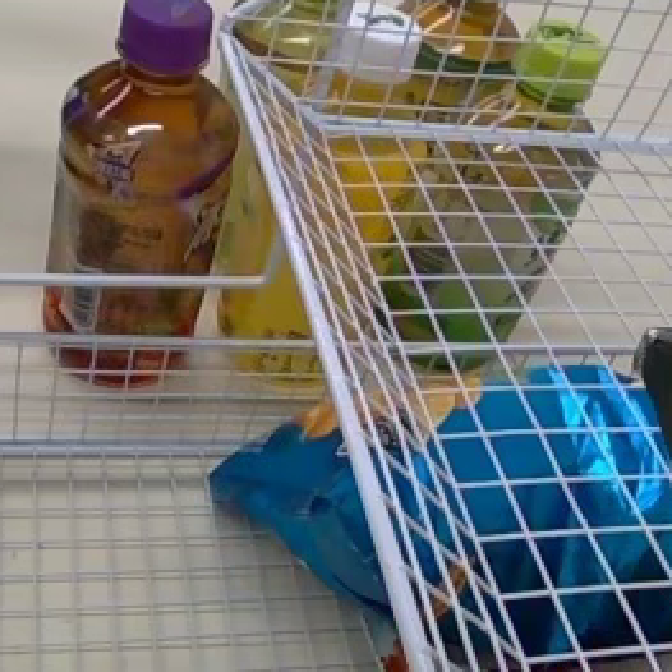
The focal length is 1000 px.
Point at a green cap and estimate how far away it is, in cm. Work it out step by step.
Position in the image: (573, 57)
Edges: (521, 44), (594, 80)
Apparent span = √((594 − 521)² + (80 − 44)²) = 81 px
Actual span ≈ 2.8 cm
Distance = focal length × actual span / apparent span = 1000 × 2.8 / 81 = 34.6 cm
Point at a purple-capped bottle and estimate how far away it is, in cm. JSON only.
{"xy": [146, 129], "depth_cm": 32.3}
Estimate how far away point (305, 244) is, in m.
0.196
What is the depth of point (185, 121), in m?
0.326
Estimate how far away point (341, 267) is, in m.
0.213
